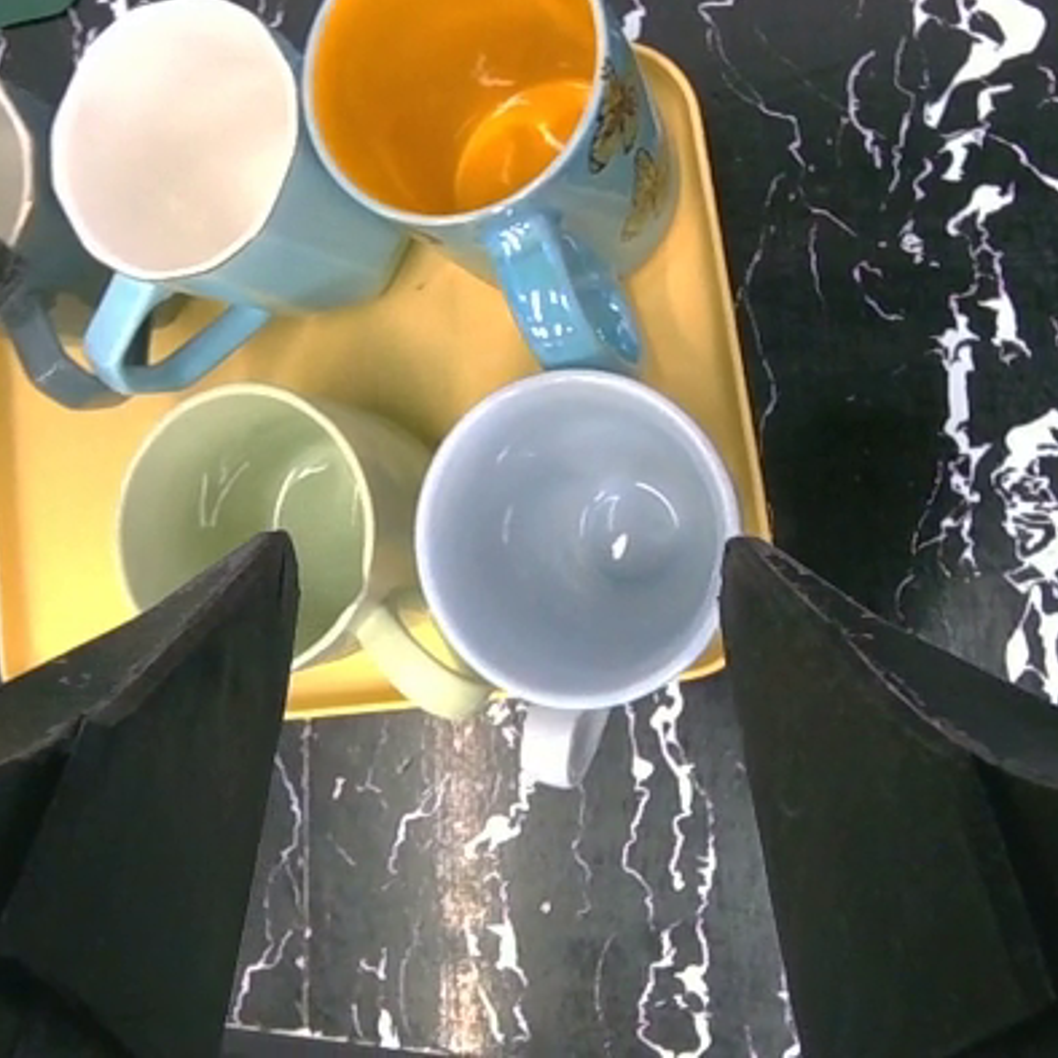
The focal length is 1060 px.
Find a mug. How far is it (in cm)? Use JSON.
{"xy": [482, 111], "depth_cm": 36.9}
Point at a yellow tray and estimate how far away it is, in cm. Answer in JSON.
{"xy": [439, 331], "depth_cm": 38.9}
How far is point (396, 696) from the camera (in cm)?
37.5
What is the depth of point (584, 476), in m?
0.332
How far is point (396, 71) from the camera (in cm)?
31.5
